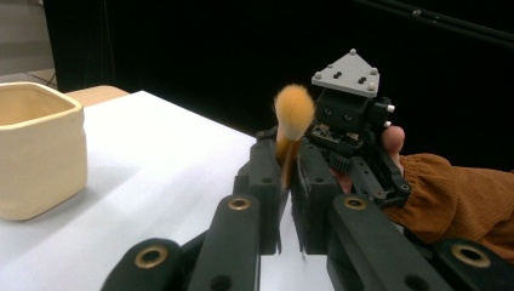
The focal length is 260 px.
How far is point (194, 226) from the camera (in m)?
0.314
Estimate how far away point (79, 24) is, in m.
1.095
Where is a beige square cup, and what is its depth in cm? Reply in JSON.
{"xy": [36, 150], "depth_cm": 23.3}
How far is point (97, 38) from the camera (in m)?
1.141
